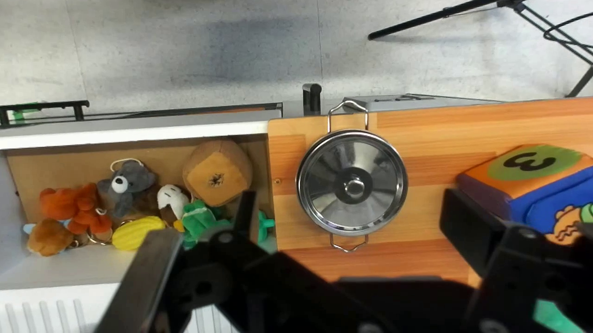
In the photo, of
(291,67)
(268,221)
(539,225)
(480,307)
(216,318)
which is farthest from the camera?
(291,67)

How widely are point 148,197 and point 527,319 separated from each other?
1.313 feet

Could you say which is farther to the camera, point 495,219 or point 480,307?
point 495,219

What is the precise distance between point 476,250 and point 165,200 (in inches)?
13.80

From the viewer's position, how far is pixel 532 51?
0.902 metres

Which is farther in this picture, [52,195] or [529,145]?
[52,195]

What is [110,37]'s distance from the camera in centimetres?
85.9

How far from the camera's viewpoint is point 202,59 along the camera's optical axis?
0.881 m

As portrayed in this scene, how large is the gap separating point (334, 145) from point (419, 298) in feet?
0.757

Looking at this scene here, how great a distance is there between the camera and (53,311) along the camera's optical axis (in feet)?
1.220

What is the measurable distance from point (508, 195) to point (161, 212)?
0.357m

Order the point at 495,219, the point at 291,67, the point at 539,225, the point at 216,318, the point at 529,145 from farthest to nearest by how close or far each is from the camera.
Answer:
the point at 291,67 > the point at 216,318 > the point at 529,145 > the point at 539,225 > the point at 495,219

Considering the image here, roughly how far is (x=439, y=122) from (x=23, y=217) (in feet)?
1.691

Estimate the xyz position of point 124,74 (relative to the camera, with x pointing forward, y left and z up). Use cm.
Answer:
(88.1, 44.3, 24.1)

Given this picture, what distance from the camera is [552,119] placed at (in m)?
0.333

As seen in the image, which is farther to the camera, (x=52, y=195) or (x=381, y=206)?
(x=52, y=195)

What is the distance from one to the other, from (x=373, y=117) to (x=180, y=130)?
0.649 ft

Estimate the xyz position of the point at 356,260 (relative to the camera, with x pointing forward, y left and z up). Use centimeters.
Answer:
(36.6, -6.5, -10.1)

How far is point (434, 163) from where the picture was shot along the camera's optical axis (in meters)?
0.342

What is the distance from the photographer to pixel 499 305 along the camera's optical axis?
75 millimetres

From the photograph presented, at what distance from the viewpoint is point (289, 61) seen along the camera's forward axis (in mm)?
891

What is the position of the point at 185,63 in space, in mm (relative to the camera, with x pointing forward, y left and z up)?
(881, 286, 269)

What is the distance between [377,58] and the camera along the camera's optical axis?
0.897 metres
